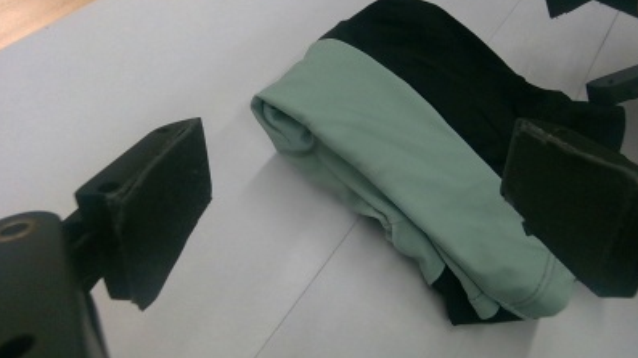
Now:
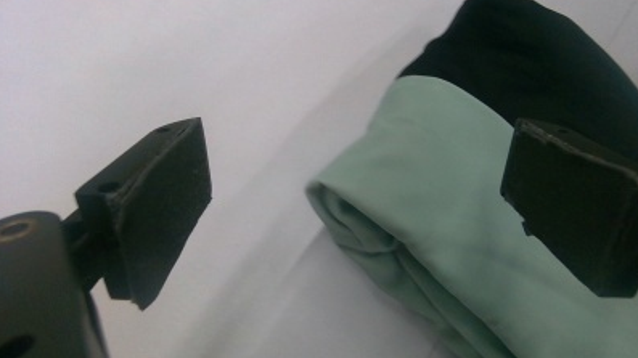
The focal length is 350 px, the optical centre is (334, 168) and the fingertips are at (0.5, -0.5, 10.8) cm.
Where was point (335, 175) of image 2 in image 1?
[271, 93]
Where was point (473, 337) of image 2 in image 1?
[360, 190]
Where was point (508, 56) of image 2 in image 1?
[389, 28]
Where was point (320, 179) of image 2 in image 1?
[260, 95]
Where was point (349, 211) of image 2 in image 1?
[280, 117]
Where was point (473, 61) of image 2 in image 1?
[366, 31]
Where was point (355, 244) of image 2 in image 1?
[287, 145]
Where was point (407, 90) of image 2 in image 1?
[322, 47]
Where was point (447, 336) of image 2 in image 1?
[351, 199]
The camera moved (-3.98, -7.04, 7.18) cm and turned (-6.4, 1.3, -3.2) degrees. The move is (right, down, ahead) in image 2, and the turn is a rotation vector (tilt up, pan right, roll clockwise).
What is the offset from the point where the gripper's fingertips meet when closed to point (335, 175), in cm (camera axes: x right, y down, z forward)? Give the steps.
Match in image 1: (271, 93)
Lens distortion: small
Corrected for the turn = (271, 93) rotated by (6.4, -1.3, 3.2) degrees = (266, 47)
Parallax in y = 47 − 175 = -128 px
Pixels from centre = 47 − 168 = -121 px
Depth = (focal length × move down − pixels from centre × move ahead) ÷ parallax = (350 × (-7.04) − (-121) × 7.18) ÷ (-128) = (-2464 − (-868.78)) ÷ (-128) = -1595.22 ÷ (-128) = 12.5 cm
Right of the camera = (x − centre x) × depth ÷ focal length = (335 − 334) × 12.5 ÷ 350 = 0.0 cm
Down from the camera = (y − centre y) × depth ÷ focal length = (175 − 168) × 12.5 ÷ 350 = 0.2 cm
Offset = (right, down, depth) − fingertips = (0.0, 0.2, 12.5) − (0.5, -0.5, 10.8) = (-0.5, 0.7, 1.7) cm
Between the fingers? maybe
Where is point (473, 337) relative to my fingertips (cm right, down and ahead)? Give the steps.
Match in image 1: (360, 190)
Lens distortion: small
Corrected for the turn = (360, 190) rotated by (6.4, -1.3, 3.2) degrees = (352, 152)
Parallax in y = 152 − 337 = -185 px
Pixels from centre = 152 − 168 = -16 px
Depth = (focal length × move down − pixels from centre × move ahead) ÷ parallax = (350 × (-7.04) − (-16) × 7.18) ÷ (-185) = (-2464 − (-114.88)) ÷ (-185) = -2349.12 ÷ (-185) = 12.7 cm
Right of the camera = (x − centre x) × depth ÷ focal length = (473 − 334) × 12.7 ÷ 350 = 5.0 cm
Down from the camera = (y − centre y) × depth ÷ focal length = (337 − 168) × 12.7 ÷ 350 = 6.1 cm
Offset = (right, down, depth) − fingertips = (5.0, 6.1, 12.7) − (0.5, -0.5, 10.8) = (4.5, 6.6, 1.9) cm
Between the fingers? no
